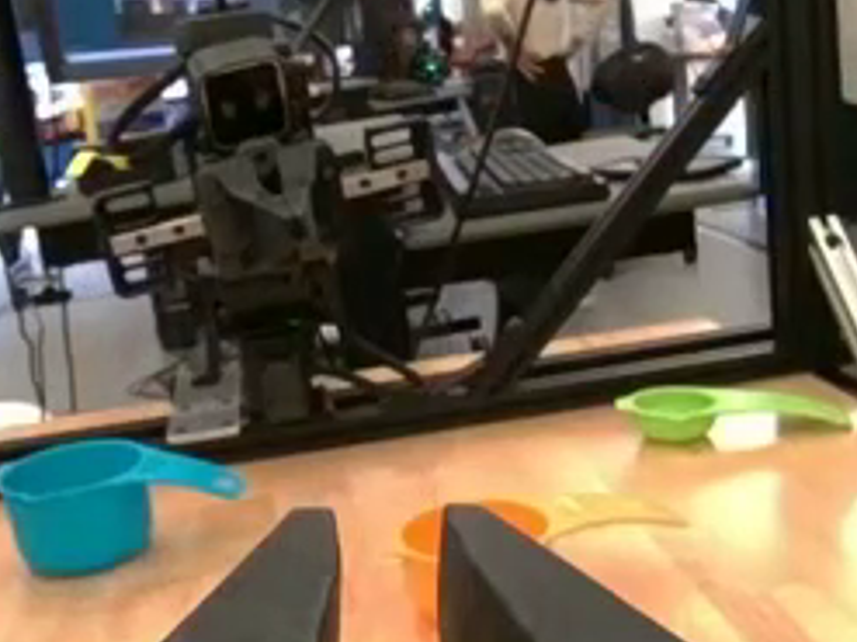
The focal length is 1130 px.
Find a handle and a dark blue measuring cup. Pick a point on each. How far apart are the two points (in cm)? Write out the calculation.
Handle: at (168, 470), depth ~ 62.3 cm
Dark blue measuring cup: at (78, 487), depth ~ 67.5 cm
Gap in the image plane ~ 6.2 cm
Depth gap = 67.5 - 62.3 = 5.2 cm
Distance = sqrt(gap in the image plane**2 + depth gap**2) = sqrt(6.2**2 + 5.2**2) = 8.1 cm
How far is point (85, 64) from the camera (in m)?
1.059
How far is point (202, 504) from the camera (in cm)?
70.2
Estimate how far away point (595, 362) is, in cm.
81.9
